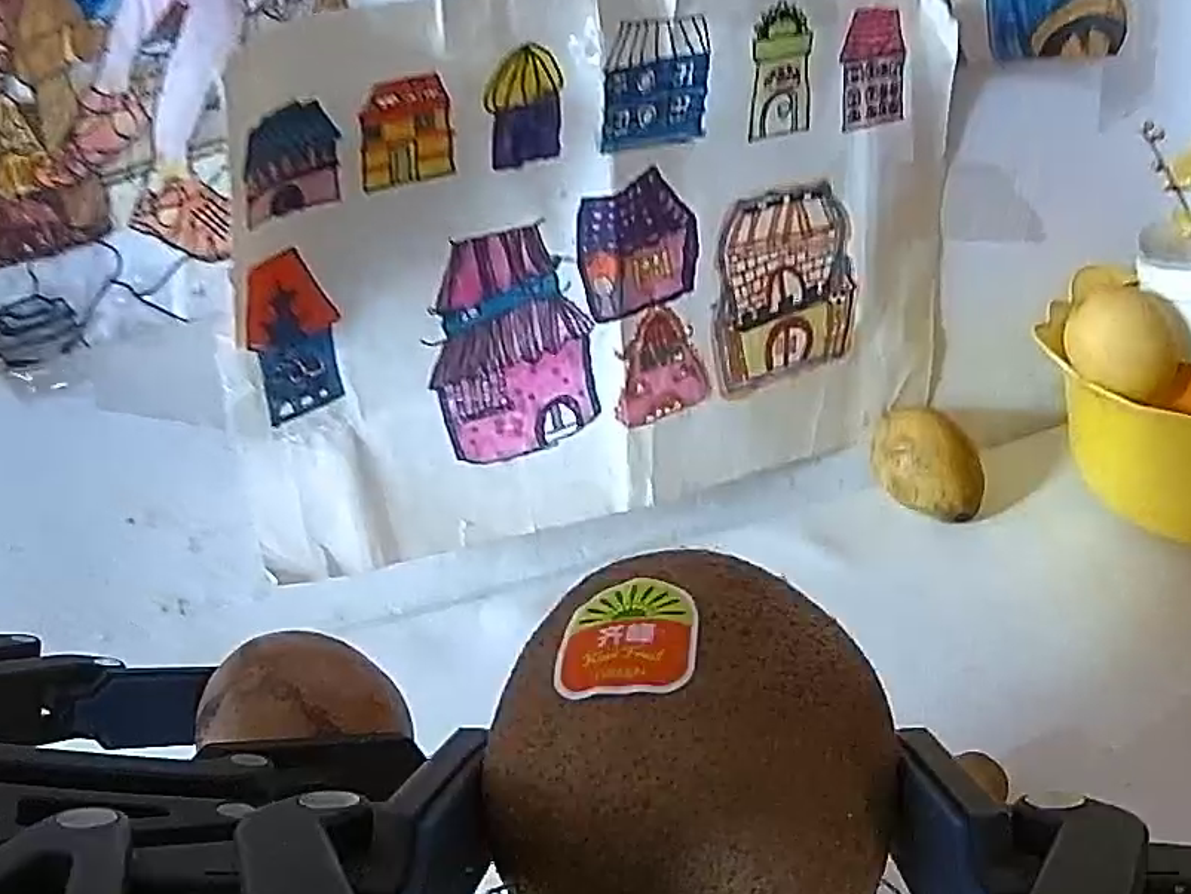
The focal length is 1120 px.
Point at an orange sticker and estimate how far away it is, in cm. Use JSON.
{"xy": [625, 639], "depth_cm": 12.4}
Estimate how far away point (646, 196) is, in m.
0.506
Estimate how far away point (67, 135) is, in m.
0.395
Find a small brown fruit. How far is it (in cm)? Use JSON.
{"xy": [692, 738], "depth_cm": 11.3}
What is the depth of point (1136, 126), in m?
0.606
